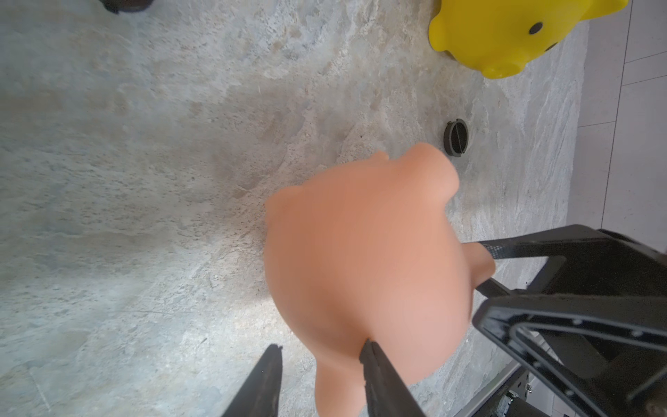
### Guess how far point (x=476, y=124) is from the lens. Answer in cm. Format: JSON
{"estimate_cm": 27.5}

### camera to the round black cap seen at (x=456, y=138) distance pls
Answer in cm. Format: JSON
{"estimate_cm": 24.8}

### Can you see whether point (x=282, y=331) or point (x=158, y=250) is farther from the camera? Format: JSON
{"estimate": "point (x=282, y=331)"}

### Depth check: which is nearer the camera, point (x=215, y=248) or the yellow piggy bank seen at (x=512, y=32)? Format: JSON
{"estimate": "point (x=215, y=248)"}

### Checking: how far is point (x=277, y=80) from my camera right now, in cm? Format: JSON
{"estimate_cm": 14.9}

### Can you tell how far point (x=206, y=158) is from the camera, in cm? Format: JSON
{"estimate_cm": 13.3}

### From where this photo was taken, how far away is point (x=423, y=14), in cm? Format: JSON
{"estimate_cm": 20.9}

